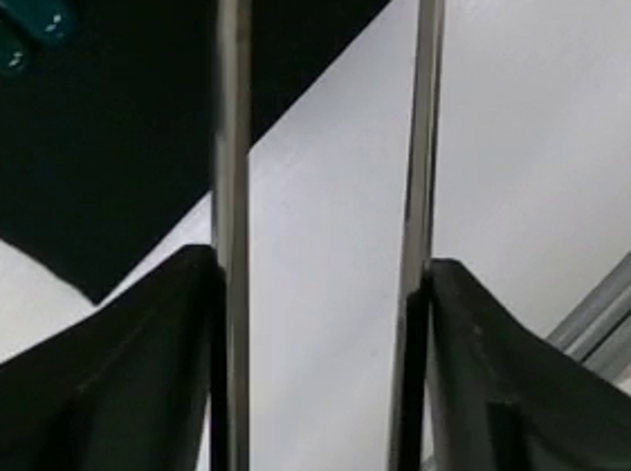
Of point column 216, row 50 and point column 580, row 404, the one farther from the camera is point column 216, row 50.
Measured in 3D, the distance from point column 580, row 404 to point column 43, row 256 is 9 in.
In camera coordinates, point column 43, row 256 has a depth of 11 in.
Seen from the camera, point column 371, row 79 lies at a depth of 12 in.
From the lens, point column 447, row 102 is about 12 in away.
